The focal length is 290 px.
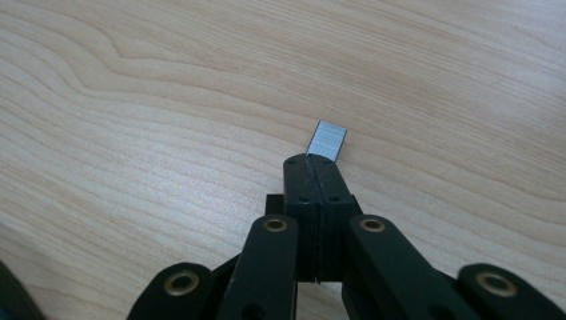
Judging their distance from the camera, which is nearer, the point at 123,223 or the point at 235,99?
the point at 123,223

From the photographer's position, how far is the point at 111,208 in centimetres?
12.1

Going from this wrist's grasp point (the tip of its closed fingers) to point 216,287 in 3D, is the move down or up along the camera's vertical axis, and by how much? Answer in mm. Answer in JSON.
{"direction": "down", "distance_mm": 19}

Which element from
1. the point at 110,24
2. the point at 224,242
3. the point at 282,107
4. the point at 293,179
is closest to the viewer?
the point at 293,179

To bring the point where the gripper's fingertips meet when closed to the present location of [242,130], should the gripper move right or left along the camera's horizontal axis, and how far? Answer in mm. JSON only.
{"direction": "left", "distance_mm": 28}

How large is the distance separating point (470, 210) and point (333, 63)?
0.306ft

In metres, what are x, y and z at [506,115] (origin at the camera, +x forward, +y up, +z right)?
(0.135, 0.021, 0.105)

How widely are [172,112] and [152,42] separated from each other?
0.052 meters

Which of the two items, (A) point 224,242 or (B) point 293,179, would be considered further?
(A) point 224,242

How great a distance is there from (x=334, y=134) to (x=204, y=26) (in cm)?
10.6

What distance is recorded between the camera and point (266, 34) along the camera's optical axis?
16.2 cm

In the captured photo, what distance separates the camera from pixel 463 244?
110 mm

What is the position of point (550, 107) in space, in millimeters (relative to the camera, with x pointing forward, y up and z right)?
(136, 25, 126)

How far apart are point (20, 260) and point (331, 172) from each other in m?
0.125

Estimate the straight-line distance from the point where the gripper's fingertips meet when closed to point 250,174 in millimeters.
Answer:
26

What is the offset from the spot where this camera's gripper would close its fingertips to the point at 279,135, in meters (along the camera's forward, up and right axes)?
(0.021, 0.018, -0.010)

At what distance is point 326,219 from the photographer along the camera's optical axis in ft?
0.244

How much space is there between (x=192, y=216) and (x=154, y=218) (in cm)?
1.6

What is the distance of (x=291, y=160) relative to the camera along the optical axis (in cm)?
9.9

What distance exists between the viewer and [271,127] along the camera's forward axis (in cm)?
13.6

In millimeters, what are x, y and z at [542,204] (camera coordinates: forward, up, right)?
(116, -18, 105)

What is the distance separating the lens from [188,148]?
0.132 meters

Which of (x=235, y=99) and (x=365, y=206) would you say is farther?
(x=235, y=99)

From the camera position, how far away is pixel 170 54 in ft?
0.518

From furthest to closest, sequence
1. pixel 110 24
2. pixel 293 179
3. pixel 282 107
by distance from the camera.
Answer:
pixel 110 24, pixel 282 107, pixel 293 179

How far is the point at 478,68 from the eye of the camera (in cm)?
14.7

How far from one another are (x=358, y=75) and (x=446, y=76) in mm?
44
